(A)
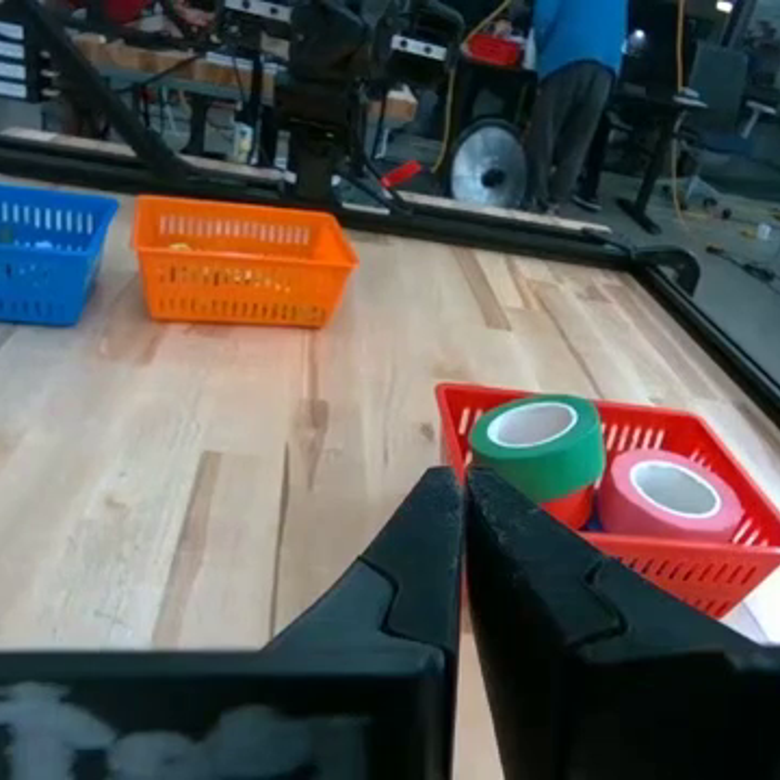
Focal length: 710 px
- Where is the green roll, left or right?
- right
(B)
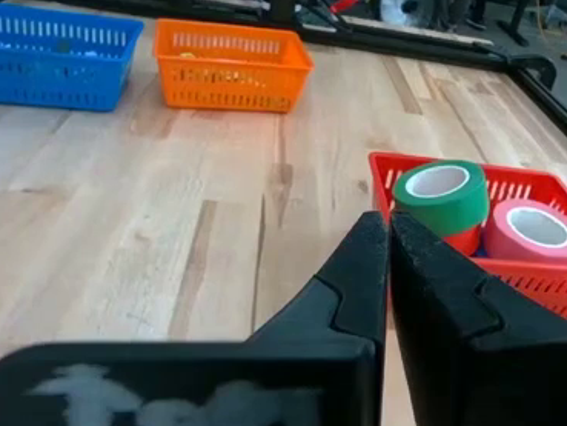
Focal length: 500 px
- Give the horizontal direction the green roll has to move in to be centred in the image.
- left
